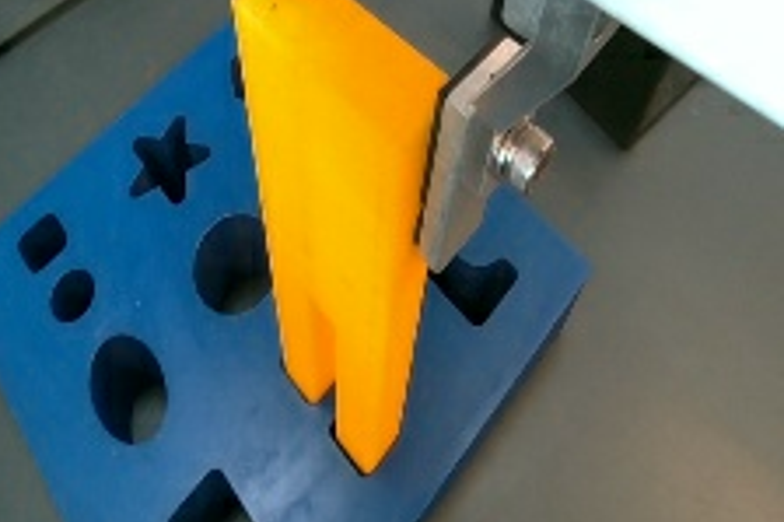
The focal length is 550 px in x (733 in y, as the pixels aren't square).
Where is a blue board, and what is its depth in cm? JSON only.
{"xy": [124, 282], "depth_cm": 27.1}
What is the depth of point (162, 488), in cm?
23.1
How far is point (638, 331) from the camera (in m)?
0.291
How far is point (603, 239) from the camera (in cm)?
31.3
